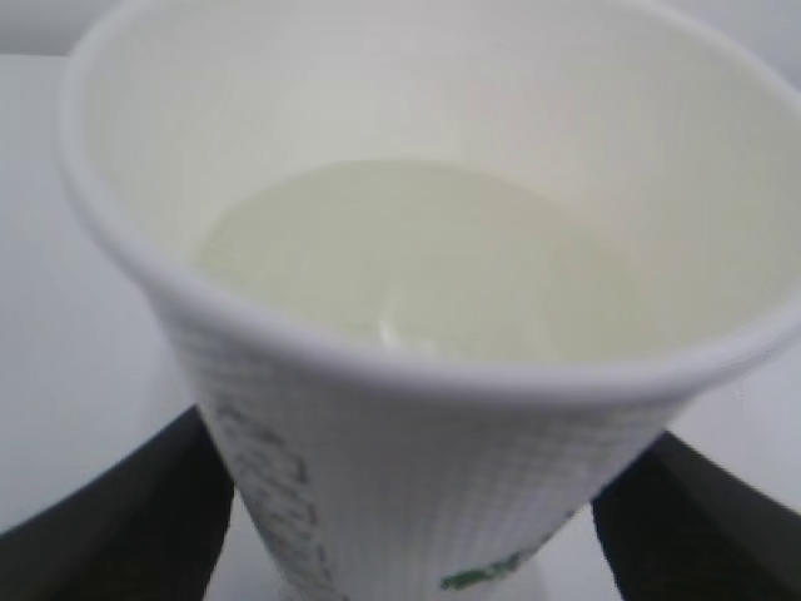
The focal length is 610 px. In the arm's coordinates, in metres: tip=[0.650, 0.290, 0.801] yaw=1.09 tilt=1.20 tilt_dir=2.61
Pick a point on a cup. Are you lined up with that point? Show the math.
Cup: pixel (630, 143)
Going straight down, the gripper lands at: (392, 550)
Offset right in the image ~ 0.028 m
Offset up in the image ~ 0.025 m
Image right, in the arm's axes = (cos(yaw), sin(yaw)) = (cos(1.09), sin(1.09)) = (0.462, 0.887)
Image up, in the arm's axes = (-sin(yaw), cos(yaw)) = (-0.887, 0.462)
Move = offset right * image right + offset up * image up = 0.028 * (0.462, 0.887) + 0.025 * (-0.887, 0.462) = (-0.009, 0.036) m
Goal = tip + move = (0.650, 0.290) + (-0.009, 0.036) = (0.641, 0.326) m
Distance to move = sqrt((-0.009)**2 + 0.036**2) = 0.037 m
Lined up (within 0.02 m)? 0.037 >= 0.02, so no
